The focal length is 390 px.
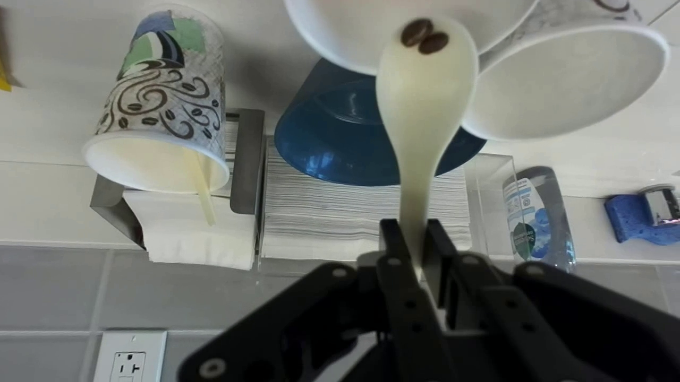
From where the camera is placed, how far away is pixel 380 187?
17.10 inches

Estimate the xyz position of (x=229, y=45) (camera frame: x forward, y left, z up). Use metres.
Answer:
(0.309, 0.089, 0.118)

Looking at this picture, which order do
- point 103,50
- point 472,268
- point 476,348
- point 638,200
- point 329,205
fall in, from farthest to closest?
point 638,200
point 329,205
point 103,50
point 472,268
point 476,348

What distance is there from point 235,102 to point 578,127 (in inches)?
11.32

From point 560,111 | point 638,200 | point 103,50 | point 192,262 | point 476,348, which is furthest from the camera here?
point 638,200

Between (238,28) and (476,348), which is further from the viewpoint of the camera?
(238,28)

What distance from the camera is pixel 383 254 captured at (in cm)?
13.3

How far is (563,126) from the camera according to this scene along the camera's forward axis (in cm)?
21.7

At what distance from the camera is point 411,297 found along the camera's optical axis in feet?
0.33

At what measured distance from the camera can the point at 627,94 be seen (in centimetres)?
19.0

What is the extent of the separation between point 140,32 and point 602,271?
658mm

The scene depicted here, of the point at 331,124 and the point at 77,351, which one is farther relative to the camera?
the point at 77,351

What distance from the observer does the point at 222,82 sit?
0.28 meters

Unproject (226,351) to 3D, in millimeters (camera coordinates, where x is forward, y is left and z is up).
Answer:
(87, 26, -35)

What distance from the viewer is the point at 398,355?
0.255 ft

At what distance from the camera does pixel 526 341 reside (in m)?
0.08

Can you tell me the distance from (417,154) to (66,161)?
0.49 metres

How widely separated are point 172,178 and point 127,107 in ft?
0.24

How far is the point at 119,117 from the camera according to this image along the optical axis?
0.732 feet

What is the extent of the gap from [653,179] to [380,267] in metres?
0.60

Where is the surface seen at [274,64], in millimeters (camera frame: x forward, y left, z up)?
(330, 58, 110)

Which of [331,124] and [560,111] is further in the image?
[331,124]
